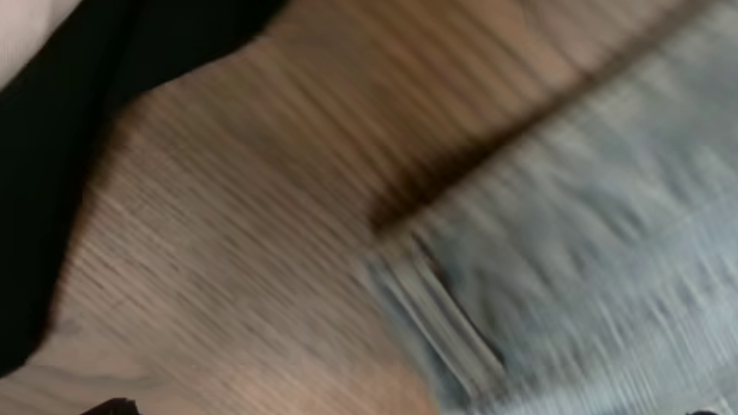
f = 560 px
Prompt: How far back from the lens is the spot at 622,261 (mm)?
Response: About 161 millimeters

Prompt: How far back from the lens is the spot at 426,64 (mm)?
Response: About 152 millimeters

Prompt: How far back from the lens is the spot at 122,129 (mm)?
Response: About 164 millimeters

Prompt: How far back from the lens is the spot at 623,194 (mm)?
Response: About 156 millimeters

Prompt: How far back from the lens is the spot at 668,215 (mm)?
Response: About 156 millimeters

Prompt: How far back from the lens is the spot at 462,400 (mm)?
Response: About 179 millimeters

